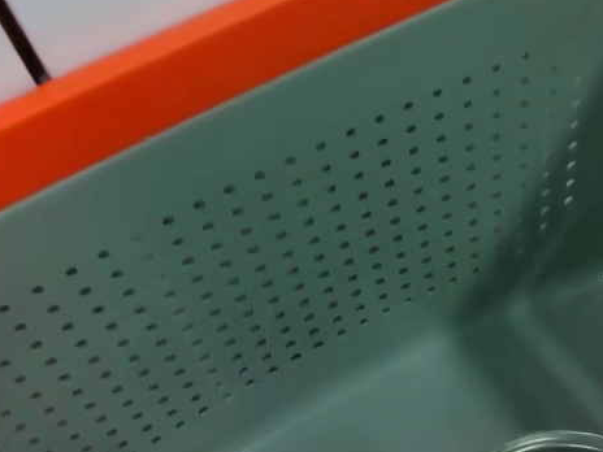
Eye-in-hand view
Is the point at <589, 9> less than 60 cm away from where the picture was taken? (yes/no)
yes

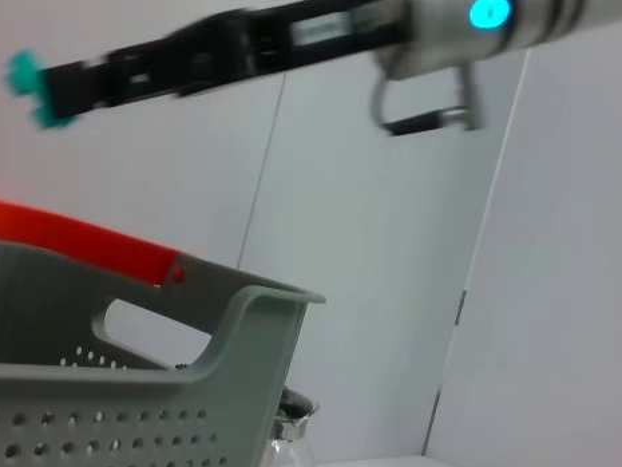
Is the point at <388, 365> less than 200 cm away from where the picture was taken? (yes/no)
yes

